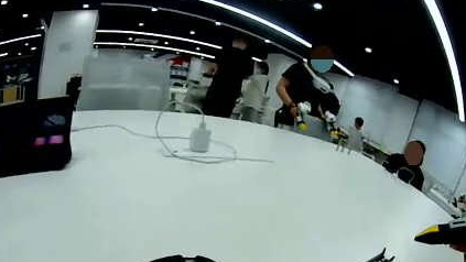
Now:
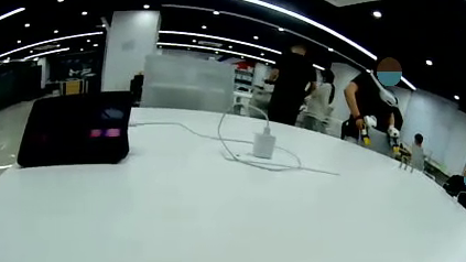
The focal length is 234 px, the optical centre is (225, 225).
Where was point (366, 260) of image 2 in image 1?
[305, 236]
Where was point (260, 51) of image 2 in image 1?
[196, 45]
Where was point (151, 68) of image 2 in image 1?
[89, 70]
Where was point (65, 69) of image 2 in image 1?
[3, 76]
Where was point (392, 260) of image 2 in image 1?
[332, 234]
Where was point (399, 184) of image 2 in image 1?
[336, 166]
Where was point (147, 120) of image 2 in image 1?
[87, 124]
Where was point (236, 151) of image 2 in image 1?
[174, 147]
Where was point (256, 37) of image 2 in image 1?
[192, 33]
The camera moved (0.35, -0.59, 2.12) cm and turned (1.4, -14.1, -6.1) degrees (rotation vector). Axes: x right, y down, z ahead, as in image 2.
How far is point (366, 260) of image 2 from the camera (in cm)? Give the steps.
In image 1: (305, 236)
Lens distortion: too large to triangulate
Depth by eye ~ 27.0 cm
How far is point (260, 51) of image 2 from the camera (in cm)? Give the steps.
In image 1: (196, 45)
Lens distortion: too large to triangulate
Depth by eye ~ 484.9 cm
